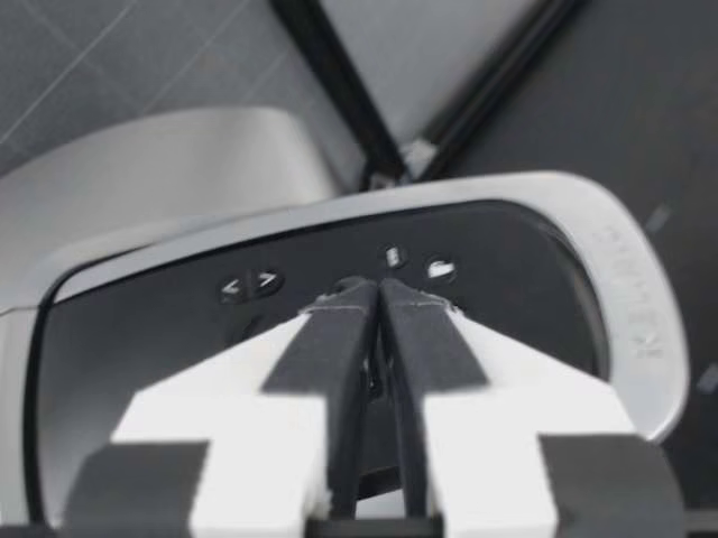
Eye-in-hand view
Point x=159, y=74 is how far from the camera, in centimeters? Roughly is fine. 35
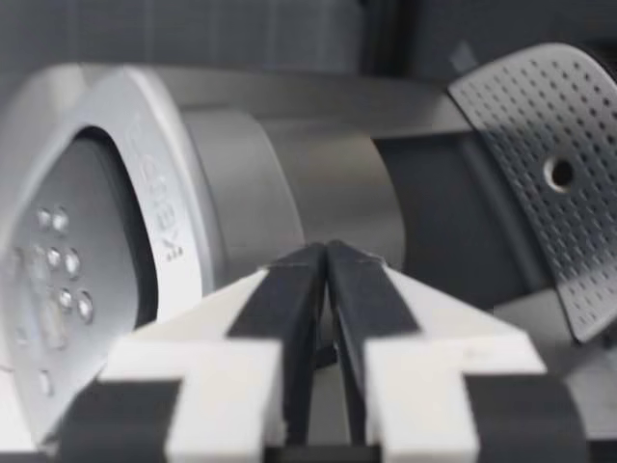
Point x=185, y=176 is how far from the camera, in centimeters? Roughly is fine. 18
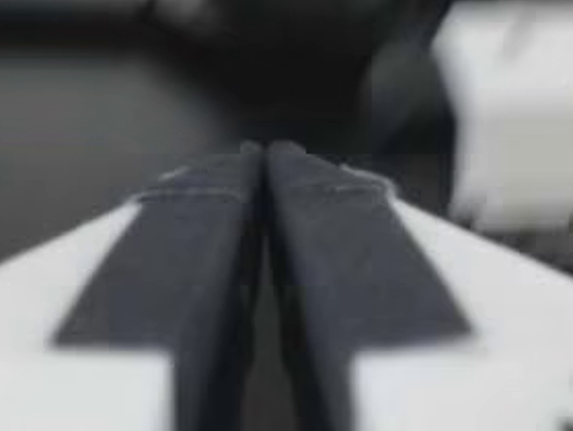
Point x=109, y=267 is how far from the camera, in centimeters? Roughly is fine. 8
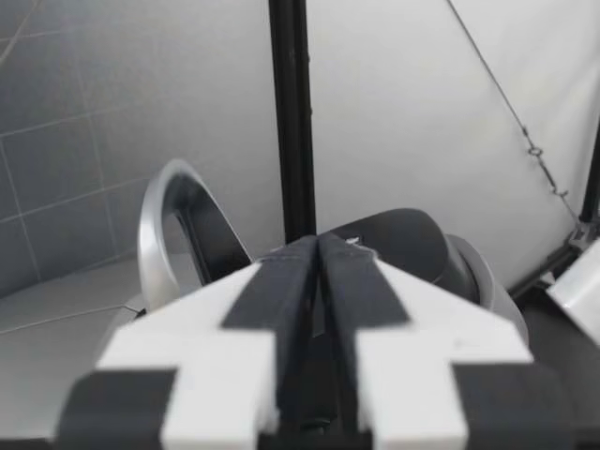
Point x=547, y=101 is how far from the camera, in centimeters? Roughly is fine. 66
